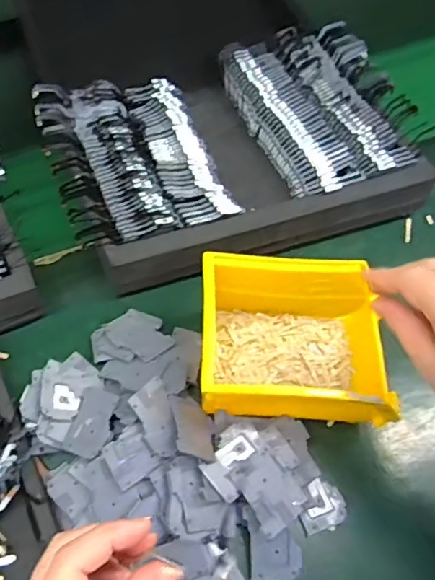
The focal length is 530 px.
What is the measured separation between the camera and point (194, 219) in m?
0.428

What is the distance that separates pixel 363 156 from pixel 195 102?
7.26 inches

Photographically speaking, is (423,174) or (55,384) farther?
(423,174)

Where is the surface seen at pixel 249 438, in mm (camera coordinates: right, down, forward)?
(22, 103, 365)

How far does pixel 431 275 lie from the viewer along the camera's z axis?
0.317 meters

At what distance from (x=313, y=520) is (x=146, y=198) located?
0.879 feet

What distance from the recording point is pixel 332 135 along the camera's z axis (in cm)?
49.6

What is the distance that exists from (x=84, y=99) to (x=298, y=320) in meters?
0.283

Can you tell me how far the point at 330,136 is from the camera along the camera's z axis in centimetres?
49.6

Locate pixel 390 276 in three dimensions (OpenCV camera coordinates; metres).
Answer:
(0.101, -0.007, 0.331)

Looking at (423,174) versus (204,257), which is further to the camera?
(423,174)

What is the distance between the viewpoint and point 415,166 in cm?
48.3

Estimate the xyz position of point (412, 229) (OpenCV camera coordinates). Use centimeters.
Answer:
(17.7, -5.4, 51.8)

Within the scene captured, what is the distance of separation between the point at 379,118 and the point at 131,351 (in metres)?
0.307

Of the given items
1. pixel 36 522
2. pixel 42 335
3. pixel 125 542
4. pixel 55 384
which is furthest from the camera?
pixel 42 335

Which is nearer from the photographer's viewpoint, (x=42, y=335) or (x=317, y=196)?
(x=42, y=335)

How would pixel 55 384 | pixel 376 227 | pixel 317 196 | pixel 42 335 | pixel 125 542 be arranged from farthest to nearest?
pixel 376 227 > pixel 317 196 > pixel 42 335 > pixel 55 384 > pixel 125 542

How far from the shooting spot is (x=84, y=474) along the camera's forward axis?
347 mm

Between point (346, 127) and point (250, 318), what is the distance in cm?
19.5

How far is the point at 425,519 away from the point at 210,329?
0.210 metres

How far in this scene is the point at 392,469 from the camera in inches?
15.91

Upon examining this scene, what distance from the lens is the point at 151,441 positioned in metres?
0.349

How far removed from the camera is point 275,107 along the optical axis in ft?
1.644
